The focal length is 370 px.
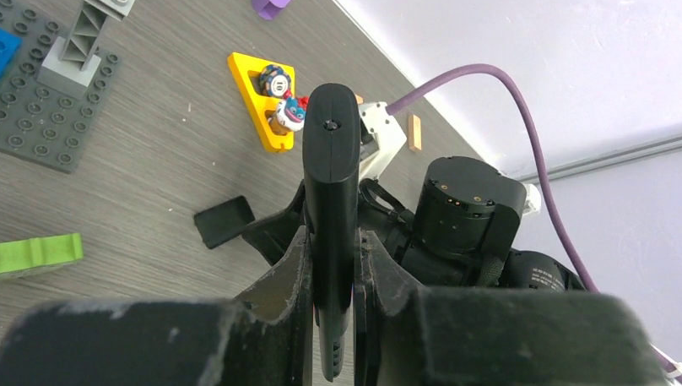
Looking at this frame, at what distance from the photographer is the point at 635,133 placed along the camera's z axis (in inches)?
33.63

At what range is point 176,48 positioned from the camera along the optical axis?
413mm

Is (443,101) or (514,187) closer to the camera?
(514,187)

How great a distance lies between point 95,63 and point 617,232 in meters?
1.030

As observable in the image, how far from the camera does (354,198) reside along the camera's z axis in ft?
0.316

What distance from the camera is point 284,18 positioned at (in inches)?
21.88

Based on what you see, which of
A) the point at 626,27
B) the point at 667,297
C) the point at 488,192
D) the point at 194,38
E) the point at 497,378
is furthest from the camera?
the point at 667,297

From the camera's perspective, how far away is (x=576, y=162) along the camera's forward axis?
3.167ft

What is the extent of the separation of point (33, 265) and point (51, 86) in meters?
0.159

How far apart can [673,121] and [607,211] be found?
9.55 inches

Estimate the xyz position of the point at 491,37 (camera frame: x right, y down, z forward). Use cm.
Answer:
(29.7, -30.6, 70.7)

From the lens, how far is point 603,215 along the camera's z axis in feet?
2.877

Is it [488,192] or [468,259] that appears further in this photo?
[468,259]

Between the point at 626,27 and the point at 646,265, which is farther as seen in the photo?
the point at 646,265

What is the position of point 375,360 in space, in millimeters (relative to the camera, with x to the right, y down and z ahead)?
(6, 30, 65)

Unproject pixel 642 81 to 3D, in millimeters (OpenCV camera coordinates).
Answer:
(623, -230, 733)

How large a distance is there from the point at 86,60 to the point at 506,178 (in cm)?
33.4

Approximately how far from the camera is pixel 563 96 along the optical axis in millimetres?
797

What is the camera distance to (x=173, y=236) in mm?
358

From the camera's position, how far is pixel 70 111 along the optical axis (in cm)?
31.5

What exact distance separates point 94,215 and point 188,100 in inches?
6.29

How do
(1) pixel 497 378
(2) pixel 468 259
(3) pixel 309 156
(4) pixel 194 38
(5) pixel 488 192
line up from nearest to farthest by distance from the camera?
(1) pixel 497 378 → (3) pixel 309 156 → (5) pixel 488 192 → (2) pixel 468 259 → (4) pixel 194 38

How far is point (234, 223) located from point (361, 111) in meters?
0.203
